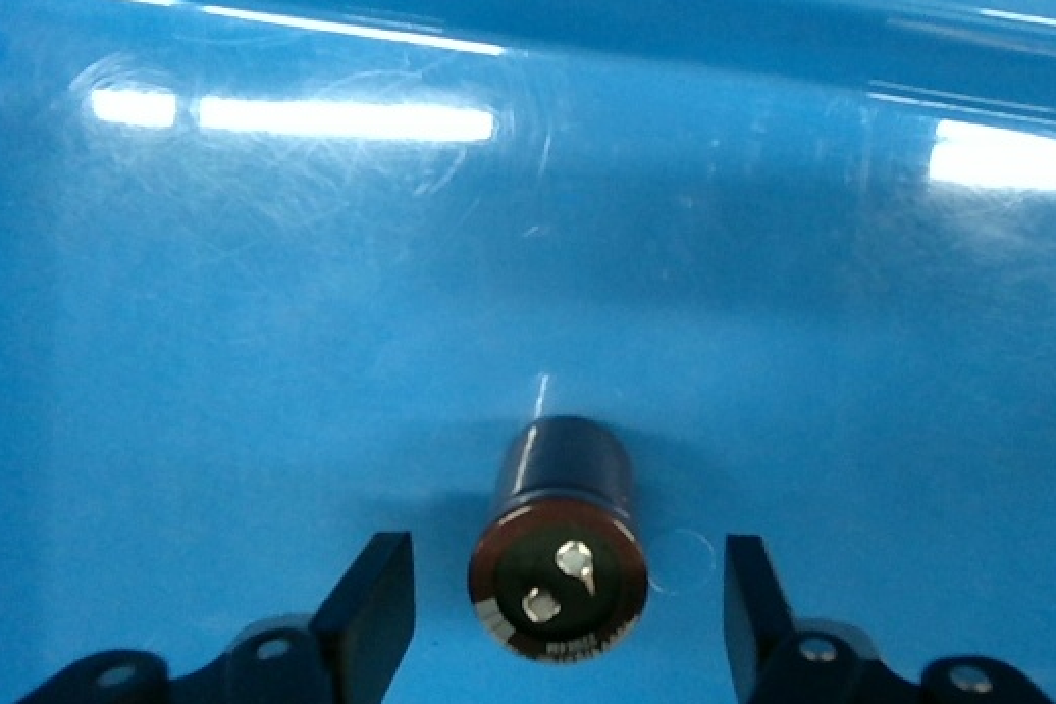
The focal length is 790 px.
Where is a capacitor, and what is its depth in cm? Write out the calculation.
Pixel: (557, 539)
Opposite edges: (478, 539), (639, 539)
Apparent span = 639 - 478 = 161 px
Actual span ≈ 2.7 cm
Depth = focal length · actual span / apparent span = 790 · 2.7 / 161 = 13.2 cm
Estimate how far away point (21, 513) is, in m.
0.177
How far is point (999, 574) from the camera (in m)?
0.185
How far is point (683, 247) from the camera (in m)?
0.171
